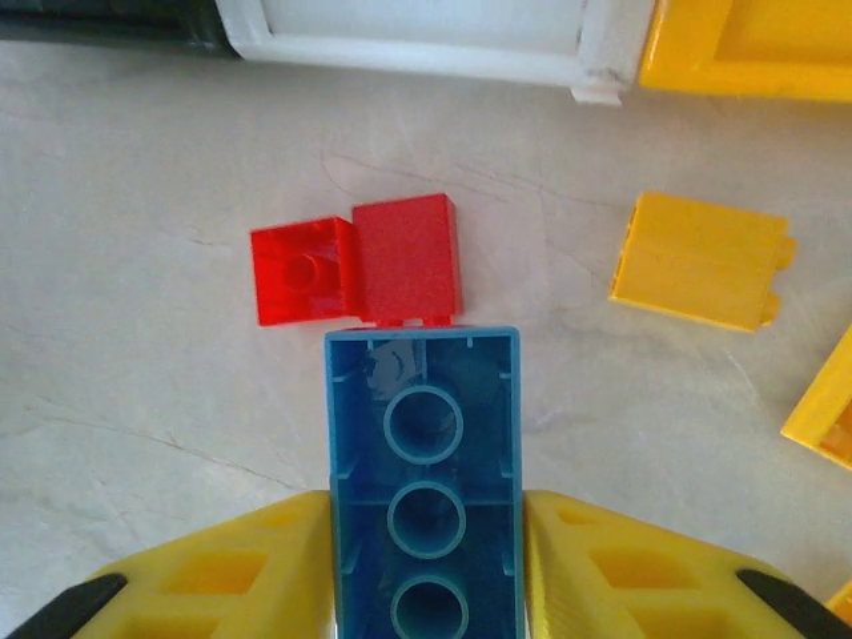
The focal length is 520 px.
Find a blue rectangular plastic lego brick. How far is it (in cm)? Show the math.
Location: (424, 400)
Edge pixels: (331, 486), (519, 482)
Apparent size = √((519 − 331)² + (486 − 482)²) = 188 px
Actual size ≈ 3.0 cm
Depth = focal length × actual size / apparent size = 520 × 3.0 / 188 = 8.3 cm
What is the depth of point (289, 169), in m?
0.192
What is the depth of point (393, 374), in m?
0.089
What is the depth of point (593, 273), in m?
0.165
